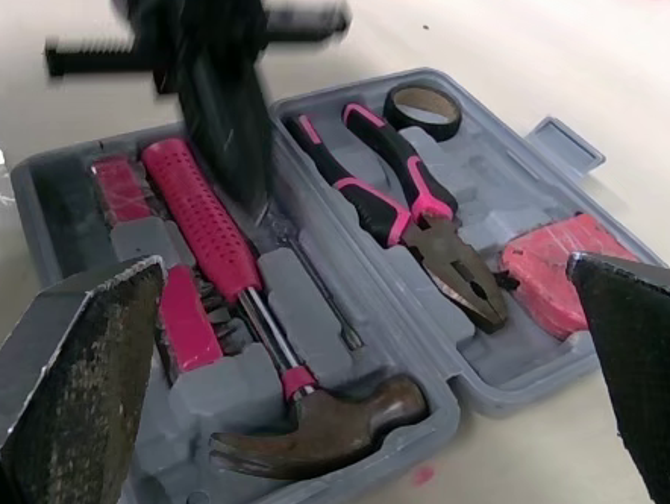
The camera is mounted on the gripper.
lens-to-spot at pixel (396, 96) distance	34.4 cm
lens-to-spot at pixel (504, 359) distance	23.9 cm
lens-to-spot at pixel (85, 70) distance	22.8 cm
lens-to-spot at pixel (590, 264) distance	9.7 cm
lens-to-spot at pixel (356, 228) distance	26.6 cm
